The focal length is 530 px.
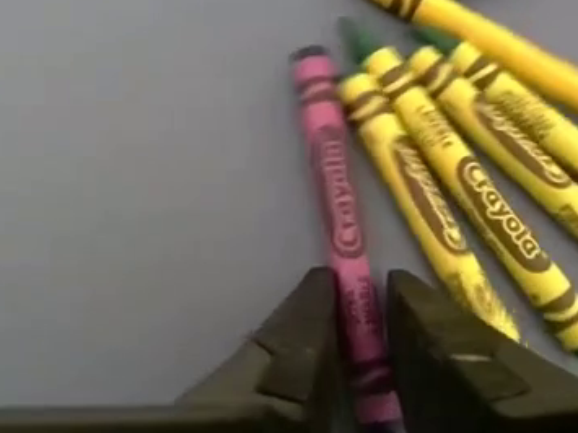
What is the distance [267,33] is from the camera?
11.2cm

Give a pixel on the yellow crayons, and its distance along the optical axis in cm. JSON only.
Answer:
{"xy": [499, 189], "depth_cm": 10.9}

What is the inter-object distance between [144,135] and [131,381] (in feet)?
0.149

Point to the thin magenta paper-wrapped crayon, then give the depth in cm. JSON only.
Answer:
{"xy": [339, 231], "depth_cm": 9.9}

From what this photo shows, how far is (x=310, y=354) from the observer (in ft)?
0.231

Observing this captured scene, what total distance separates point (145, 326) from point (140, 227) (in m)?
0.018

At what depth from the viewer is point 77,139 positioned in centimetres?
10.2

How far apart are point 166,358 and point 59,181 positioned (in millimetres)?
38

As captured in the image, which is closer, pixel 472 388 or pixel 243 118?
pixel 472 388

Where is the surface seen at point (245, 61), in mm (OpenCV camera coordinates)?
(-9, -32, 110)

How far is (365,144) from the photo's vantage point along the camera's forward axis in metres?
0.108

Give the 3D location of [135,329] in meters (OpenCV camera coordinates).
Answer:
(-0.027, 0.020, 0.094)

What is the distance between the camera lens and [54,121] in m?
0.102

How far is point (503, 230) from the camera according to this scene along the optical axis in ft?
0.331

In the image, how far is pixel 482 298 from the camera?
0.098 m

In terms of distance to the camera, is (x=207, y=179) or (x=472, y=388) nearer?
(x=472, y=388)

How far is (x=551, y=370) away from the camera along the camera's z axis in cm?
6.5

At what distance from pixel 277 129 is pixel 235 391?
59 mm
